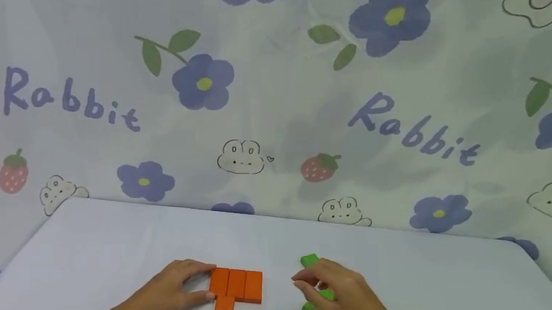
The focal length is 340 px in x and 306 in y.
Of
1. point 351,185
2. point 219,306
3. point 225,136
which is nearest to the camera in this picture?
point 219,306

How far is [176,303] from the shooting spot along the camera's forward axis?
0.456 m

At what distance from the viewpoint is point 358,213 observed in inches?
28.94

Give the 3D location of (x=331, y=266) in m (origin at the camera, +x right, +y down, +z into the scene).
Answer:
(0.073, 0.166, 0.444)

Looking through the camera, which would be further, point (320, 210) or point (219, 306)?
point (320, 210)

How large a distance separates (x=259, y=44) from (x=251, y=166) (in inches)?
9.95

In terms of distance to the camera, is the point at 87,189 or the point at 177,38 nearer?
the point at 177,38

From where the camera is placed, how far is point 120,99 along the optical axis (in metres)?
0.582

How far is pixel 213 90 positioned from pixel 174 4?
15.2cm

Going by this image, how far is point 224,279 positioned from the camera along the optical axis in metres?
0.547

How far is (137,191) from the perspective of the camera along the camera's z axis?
699 millimetres

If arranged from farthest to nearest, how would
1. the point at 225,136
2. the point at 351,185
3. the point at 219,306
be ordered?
1. the point at 351,185
2. the point at 225,136
3. the point at 219,306

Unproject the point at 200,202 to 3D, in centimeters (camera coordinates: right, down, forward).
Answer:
(-16.8, 11.8, 72.4)

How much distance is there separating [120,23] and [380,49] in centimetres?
40.3

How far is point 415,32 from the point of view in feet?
1.754

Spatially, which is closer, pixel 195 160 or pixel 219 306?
pixel 219 306

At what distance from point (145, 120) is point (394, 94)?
0.437m

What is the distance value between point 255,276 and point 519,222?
1.857 ft

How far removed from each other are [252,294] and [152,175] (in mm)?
336

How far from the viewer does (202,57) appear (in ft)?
1.811

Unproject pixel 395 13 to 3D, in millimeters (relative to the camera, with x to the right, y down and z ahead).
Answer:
(167, -222, 515)

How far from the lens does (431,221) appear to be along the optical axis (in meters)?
0.740

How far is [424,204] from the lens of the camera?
71.8 centimetres
